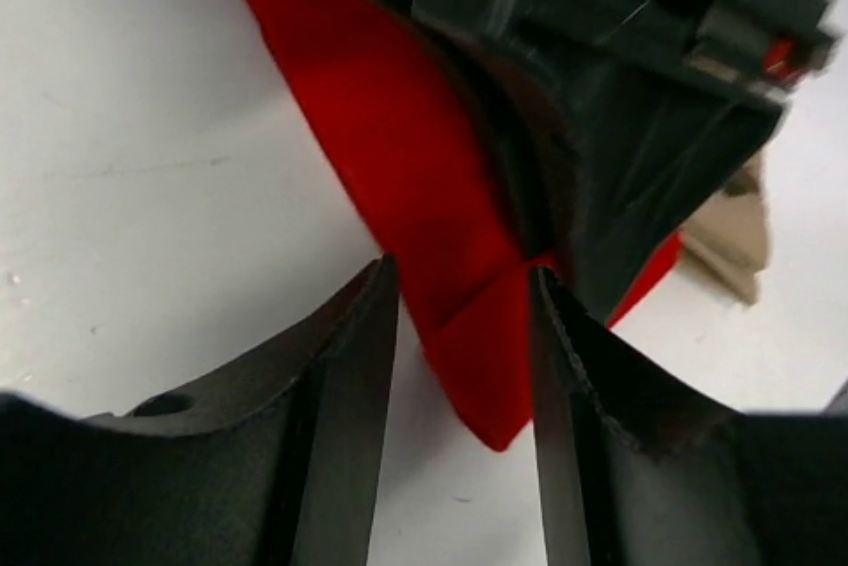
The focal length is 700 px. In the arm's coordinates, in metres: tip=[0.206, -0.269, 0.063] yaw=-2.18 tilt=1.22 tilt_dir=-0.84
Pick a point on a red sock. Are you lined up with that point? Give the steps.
Red sock: pixel (390, 123)
Going straight down, the gripper lands at: (373, 300)
Error right in the image ≈ -0.002 m
Error up in the image ≈ 0.048 m
Image right, in the arm's axes = (cos(yaw), sin(yaw)) = (cos(-2.18), sin(-2.18)) = (-0.572, -0.820)
Image up, in the arm's axes = (-sin(yaw), cos(yaw)) = (0.820, -0.572)
Move = error right · image right + error up · image up = -0.002 · (-0.572, -0.820) + 0.048 · (0.820, -0.572) = (0.041, -0.026) m
Goal = tip + move = (0.206, -0.269) + (0.041, -0.026) = (0.247, -0.295) m
Distance to move = √(0.041² + (-0.026)²) = 0.049 m
Lined up (within 0.02 m)? 0.049 ≥ 0.02, so no
